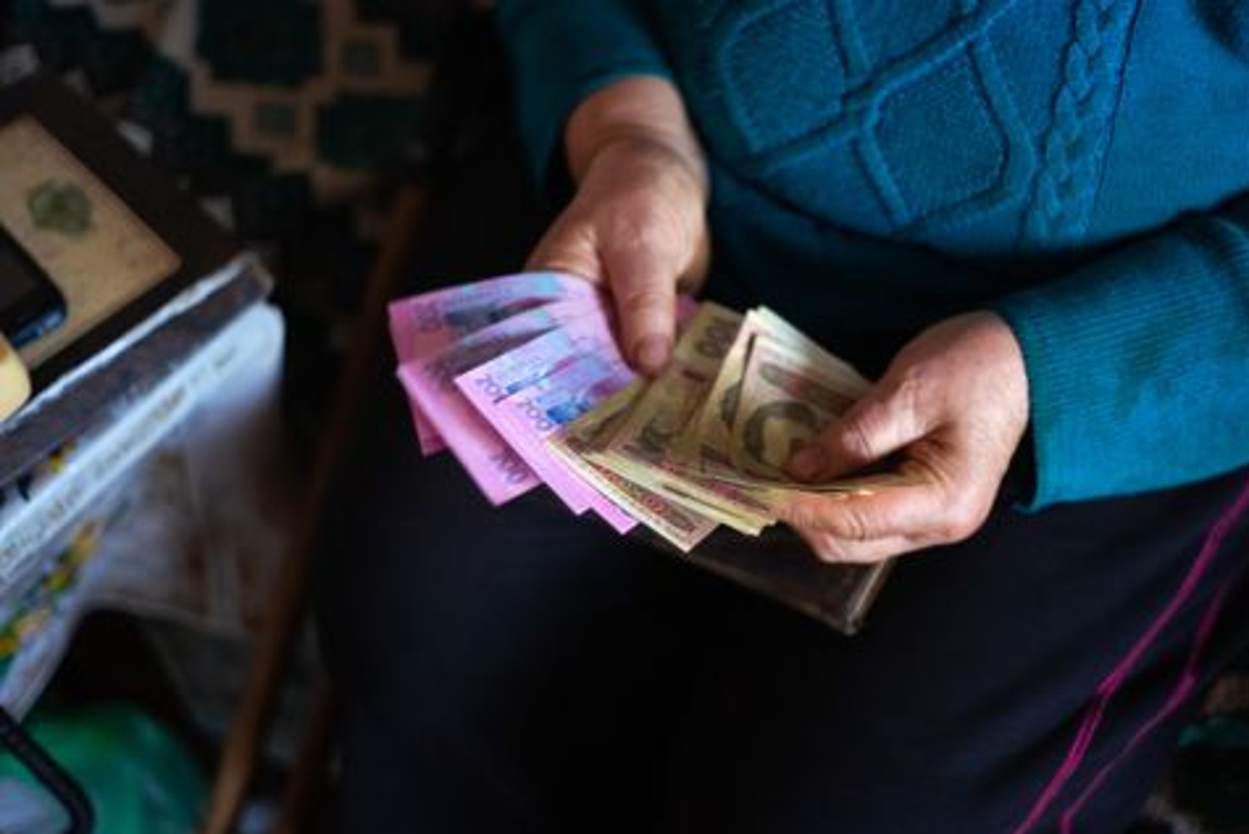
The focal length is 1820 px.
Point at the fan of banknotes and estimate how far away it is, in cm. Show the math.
Pixel: (616, 419)
Edge pixels: (400, 361), (895, 477)
Apparent size = sqrt((895 - 400)^2 + (477 - 361)^2) = 508 px
Real size: about 18.5 cm
Distance = focal length * real size / apparent size = 1820 * 18.5 / 508 = 66.3 cm
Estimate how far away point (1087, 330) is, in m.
0.65
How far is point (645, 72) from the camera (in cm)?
73.7
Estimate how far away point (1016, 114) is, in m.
0.65
